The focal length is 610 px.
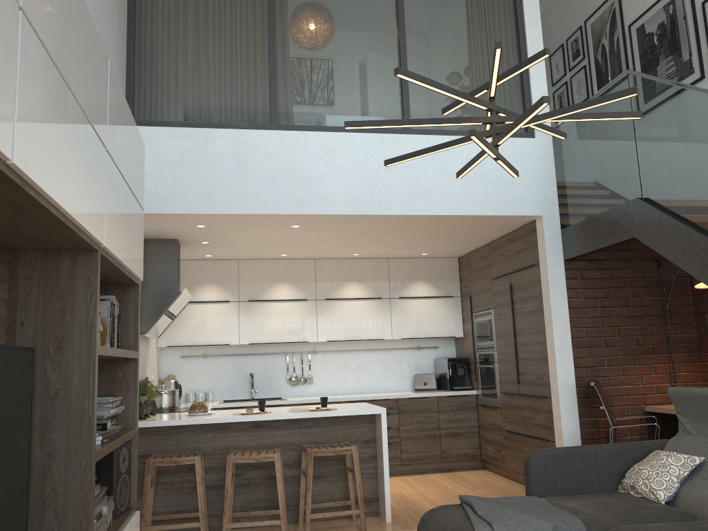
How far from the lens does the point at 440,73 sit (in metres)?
5.39

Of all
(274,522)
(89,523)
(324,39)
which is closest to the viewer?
(89,523)

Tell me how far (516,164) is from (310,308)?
282cm

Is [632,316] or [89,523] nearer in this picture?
[89,523]

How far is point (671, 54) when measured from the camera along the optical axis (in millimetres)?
5646

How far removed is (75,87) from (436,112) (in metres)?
3.81

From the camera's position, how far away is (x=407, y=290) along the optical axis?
7139mm

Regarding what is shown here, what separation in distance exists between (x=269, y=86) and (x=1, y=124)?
393 centimetres

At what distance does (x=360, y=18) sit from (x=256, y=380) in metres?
4.00

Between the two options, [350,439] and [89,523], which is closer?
[89,523]

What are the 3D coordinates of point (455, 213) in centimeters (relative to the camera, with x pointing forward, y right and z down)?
(516, 85, -44)

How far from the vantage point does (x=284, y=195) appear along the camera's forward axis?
4.91 metres

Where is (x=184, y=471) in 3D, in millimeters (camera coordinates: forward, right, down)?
(4649, -1282, 1565)

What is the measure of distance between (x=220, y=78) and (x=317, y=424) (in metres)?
2.91

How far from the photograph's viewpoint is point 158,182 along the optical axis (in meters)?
4.74

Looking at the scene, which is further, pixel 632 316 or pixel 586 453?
pixel 632 316

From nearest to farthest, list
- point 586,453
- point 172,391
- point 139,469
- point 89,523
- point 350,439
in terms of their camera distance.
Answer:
point 89,523, point 586,453, point 139,469, point 350,439, point 172,391

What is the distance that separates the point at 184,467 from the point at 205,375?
89.5 inches

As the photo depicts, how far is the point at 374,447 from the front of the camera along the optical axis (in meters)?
4.94

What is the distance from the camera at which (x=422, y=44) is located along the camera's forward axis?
5.41 m

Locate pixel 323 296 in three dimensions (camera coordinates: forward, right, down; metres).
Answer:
(6.94, -0.34, 0.36)

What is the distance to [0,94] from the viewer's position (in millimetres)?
1333

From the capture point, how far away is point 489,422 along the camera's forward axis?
6485 mm
